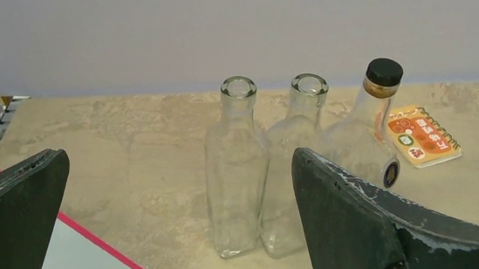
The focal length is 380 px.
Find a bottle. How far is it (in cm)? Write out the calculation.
Pixel: (236, 155)
Edge pixels: (205, 167), (267, 167)
Apparent size = 267 - 205 = 62 px
Physical size ≈ 5.9 cm
Distance from the camera = focal length × physical size / apparent size = 380 × 5.9 / 62 = 36.2 cm
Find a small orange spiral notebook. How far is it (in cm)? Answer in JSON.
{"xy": [427, 144], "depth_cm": 56.2}
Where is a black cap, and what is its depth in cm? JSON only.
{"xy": [383, 70], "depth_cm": 32.1}
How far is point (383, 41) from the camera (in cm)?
62.3
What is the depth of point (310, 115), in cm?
31.8
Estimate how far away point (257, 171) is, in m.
0.36
